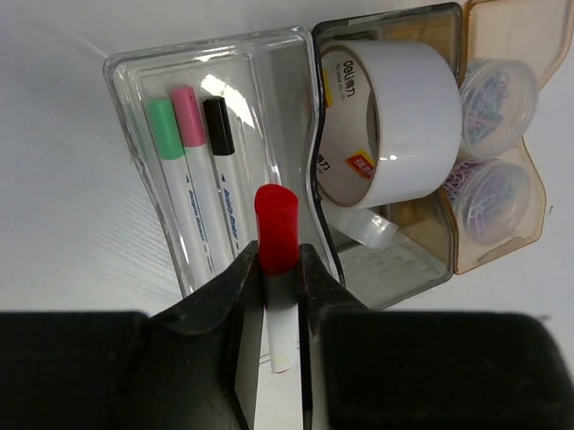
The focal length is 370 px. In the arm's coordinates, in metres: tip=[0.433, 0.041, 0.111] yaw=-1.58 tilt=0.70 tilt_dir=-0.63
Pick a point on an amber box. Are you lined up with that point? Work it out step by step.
Amber box: at (529, 15)
Where the gripper would land if lowered vertically: (224, 193)
Error right in the picture: about 0.150 m
Error up in the picture: about 0.097 m
Picture right, in the arm's axes = (cos(yaw), sin(yaw)) = (cos(-1.58), sin(-1.58)) = (-0.009, -1.000)
Picture up, in the arm's axes = (-sin(yaw), cos(yaw)) = (1.000, -0.009)
Move = error right * picture right + error up * picture up = 0.150 * (-0.009, -1.000) + 0.097 * (1.000, -0.009) = (0.096, -0.151) m
New position = tip + move = (0.433, 0.041) + (0.096, -0.151) = (0.529, -0.110) m
Distance to move = sqrt(0.096^2 + (-0.151)^2) = 0.179 m
Lined up (within 0.02 m)? 0.179 >= 0.02, so no
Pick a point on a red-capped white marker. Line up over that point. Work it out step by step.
Red-capped white marker: at (277, 230)
Where the gripper would land if lowered vertically: (224, 193)
Error right in the picture: about -0.016 m, after correcting for the viewing angle (in raw pixels, the point is right of the landing spot)
Error up in the picture: about 0.024 m, after correcting for the viewing angle (in raw pixels, the point is below the landing spot)
Picture right, in the arm's axes = (cos(yaw), sin(yaw)) = (cos(-1.58), sin(-1.58)) = (-0.009, -1.000)
Picture up, in the arm's axes = (-sin(yaw), cos(yaw)) = (1.000, -0.009)
Move = error right * picture right + error up * picture up = -0.016 * (-0.009, -1.000) + 0.024 * (1.000, -0.009) = (0.024, 0.016) m
New position = tip + move = (0.433, 0.041) + (0.024, 0.016) = (0.457, 0.057) m
Distance to move = sqrt(0.024^2 + 0.016^2) = 0.029 m
Lined up already (within 0.02 m)? 0.029 >= 0.02, so no
